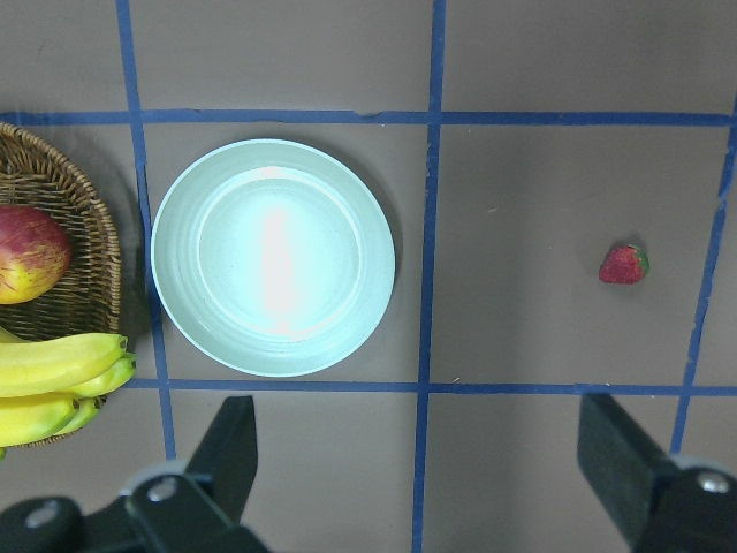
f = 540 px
Measured in real life, the longer item of the plate at <272, 248> and the strawberry at <625, 265> is the plate.
To reach the plate at <272, 248>, the strawberry at <625, 265> would have to move horizontally in the image, toward the left.
